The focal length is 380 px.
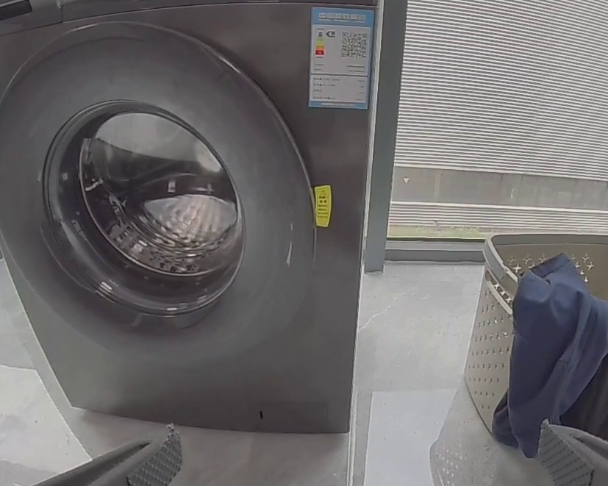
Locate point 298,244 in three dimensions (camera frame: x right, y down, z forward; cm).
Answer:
(-0.6, 0.2, 44.8)

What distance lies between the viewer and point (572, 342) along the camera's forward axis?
45.1 cm

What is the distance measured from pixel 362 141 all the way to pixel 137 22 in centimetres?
27.9

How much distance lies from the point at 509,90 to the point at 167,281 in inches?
46.19

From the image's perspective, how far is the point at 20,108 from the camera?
41.4 cm

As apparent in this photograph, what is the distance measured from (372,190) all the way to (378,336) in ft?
1.413

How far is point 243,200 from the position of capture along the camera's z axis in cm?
45.2

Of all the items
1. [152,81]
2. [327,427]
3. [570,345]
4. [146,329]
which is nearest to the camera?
[152,81]

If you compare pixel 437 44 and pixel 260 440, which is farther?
pixel 437 44

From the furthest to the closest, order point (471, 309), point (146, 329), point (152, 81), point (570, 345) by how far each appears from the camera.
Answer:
point (471, 309)
point (146, 329)
point (570, 345)
point (152, 81)

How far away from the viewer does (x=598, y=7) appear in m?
0.936

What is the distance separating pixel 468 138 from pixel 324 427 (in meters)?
1.011

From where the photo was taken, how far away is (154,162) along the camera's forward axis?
0.497 m

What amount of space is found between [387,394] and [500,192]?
0.882 meters

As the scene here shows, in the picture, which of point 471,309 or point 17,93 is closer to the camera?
point 17,93

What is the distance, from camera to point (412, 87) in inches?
44.47

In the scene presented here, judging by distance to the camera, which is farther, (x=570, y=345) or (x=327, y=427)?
(x=327, y=427)

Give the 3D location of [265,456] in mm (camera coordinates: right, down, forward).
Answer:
(-78, 398, 665)

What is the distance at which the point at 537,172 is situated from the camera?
1223 mm

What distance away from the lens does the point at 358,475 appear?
2.028ft

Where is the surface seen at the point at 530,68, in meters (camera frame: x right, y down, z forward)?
(0.735, -0.586, 1.063)

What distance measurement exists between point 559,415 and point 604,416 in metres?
0.090

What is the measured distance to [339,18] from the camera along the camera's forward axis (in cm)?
37.2
